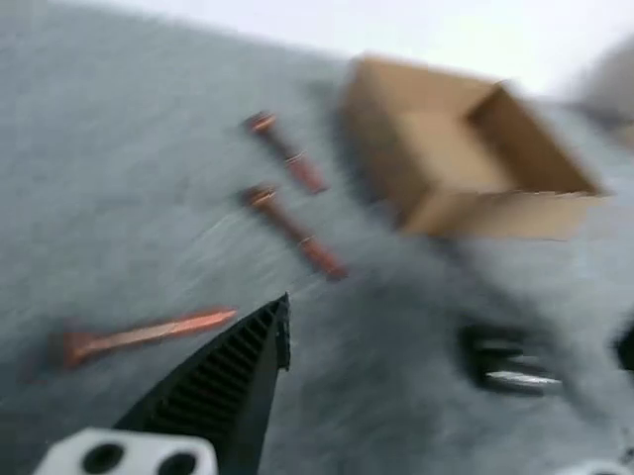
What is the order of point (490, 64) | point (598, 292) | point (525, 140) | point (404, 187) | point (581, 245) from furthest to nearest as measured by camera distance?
point (490, 64) > point (525, 140) > point (581, 245) > point (598, 292) > point (404, 187)

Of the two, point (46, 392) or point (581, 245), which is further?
point (581, 245)

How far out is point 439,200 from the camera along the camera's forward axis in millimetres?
273

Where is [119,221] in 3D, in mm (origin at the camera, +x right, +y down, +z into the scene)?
(-106, -9, 240)

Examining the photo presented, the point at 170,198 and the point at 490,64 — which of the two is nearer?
the point at 170,198

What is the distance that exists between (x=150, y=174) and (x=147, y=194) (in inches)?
0.70

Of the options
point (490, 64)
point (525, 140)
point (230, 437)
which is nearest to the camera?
point (230, 437)

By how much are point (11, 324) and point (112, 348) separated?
4.5 cm

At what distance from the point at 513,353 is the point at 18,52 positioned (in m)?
0.380

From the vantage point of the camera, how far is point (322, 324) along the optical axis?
0.766ft

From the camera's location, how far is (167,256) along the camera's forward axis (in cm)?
23.4

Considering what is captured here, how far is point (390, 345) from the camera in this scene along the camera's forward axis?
0.777 ft

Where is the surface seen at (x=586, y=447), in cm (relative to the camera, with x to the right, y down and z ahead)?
(13.9, 10.8, 23.0)

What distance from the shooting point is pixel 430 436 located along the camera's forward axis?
209mm

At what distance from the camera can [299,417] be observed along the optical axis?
0.198 meters

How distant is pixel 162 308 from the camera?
0.213 meters

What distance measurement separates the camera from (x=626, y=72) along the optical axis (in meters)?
0.534

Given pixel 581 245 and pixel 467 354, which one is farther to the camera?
pixel 581 245

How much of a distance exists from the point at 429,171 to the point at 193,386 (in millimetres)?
209

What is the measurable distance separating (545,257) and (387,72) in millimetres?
192

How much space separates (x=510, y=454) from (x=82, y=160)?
0.279m

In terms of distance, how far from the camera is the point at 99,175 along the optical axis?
0.259 m

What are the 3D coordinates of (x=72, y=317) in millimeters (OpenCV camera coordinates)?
(-108, 35, 198)
